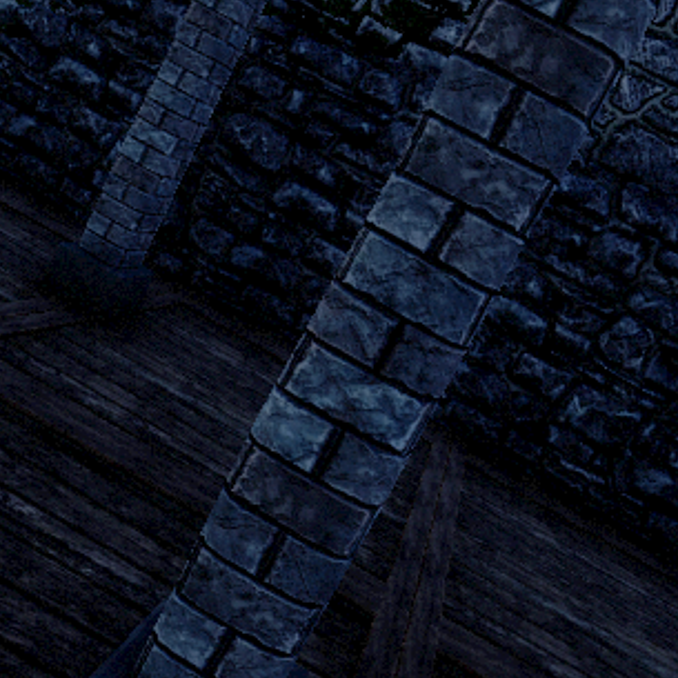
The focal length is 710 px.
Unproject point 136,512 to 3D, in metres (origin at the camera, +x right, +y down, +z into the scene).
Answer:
(-0.92, 0.80, 3.48)

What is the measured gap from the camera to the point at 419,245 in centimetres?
168

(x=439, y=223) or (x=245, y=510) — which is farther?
(x=245, y=510)

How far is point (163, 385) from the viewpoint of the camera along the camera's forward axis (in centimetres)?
494

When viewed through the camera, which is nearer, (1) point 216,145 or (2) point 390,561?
(2) point 390,561

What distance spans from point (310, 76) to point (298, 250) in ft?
5.81

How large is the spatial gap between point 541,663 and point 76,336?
11.7 feet

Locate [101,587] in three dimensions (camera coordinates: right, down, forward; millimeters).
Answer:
(-896, 950, 2917)

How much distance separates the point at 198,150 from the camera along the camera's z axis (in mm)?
7564

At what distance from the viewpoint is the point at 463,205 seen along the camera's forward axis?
5.40 feet

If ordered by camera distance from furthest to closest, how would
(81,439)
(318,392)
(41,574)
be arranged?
(81,439) → (41,574) → (318,392)

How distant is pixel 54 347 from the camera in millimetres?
4736

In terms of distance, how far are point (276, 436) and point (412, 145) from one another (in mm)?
789

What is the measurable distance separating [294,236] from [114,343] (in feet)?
8.46

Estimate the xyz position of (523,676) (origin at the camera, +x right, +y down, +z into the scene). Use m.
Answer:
(0.95, 1.70, 3.60)

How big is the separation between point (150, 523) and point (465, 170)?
2.48 metres

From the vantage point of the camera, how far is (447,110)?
5.34 feet

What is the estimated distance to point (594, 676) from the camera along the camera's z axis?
13.1 feet

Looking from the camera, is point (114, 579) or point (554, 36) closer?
point (554, 36)

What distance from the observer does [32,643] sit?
2.54 meters

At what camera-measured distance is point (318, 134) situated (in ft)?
23.4

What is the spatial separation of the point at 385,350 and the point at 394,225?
0.30 metres

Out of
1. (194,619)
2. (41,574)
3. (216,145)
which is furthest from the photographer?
(216,145)
